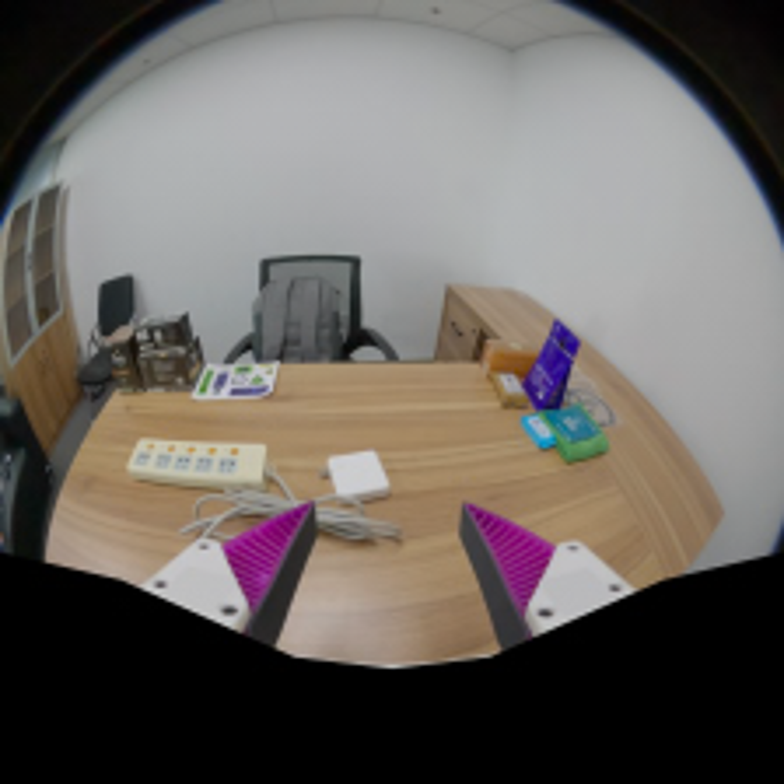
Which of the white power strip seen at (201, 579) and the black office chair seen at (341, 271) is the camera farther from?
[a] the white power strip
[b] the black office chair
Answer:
b
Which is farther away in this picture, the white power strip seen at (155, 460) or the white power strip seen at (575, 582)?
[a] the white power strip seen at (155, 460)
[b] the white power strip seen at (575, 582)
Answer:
a
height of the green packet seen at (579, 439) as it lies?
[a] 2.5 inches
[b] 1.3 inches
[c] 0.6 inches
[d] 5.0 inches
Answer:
b
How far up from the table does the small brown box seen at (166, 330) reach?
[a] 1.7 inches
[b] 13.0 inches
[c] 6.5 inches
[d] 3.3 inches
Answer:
c
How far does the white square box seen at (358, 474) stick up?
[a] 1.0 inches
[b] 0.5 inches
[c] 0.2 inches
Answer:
a
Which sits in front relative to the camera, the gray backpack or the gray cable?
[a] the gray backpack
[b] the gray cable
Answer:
b
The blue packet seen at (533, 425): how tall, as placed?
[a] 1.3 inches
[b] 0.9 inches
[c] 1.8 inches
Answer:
b
